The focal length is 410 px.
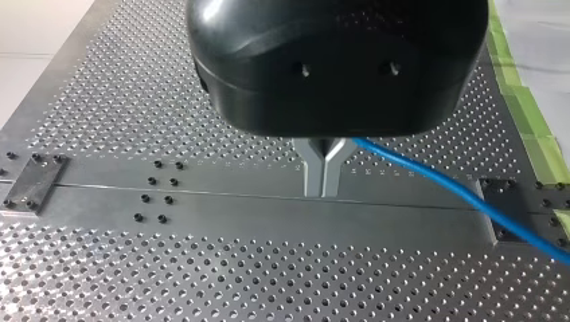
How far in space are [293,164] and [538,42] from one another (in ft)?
1.890

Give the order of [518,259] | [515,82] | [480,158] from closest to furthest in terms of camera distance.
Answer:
[518,259] < [480,158] < [515,82]

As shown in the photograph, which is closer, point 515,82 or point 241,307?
point 241,307

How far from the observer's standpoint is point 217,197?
542 millimetres

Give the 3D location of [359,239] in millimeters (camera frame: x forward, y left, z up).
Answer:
(504, -86, -81)

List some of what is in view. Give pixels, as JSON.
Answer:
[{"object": "cable", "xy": [436, 177]}]

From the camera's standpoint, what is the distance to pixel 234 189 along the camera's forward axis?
551mm

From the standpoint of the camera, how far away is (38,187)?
0.544 meters

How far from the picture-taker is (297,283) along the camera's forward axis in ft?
1.532

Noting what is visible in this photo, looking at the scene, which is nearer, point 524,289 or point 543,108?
point 524,289

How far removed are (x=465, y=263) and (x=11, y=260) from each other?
53.6cm

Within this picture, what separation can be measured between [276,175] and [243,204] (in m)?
0.065

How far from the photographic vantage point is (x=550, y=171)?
22.75 inches

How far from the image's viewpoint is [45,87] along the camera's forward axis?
2.234 ft

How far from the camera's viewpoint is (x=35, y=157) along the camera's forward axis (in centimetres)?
57.5

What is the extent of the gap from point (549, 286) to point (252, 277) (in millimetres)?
341

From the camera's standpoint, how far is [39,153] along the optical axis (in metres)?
0.587

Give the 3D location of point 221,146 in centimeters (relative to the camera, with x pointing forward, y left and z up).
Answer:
(60.2, 10.1, 4.0)
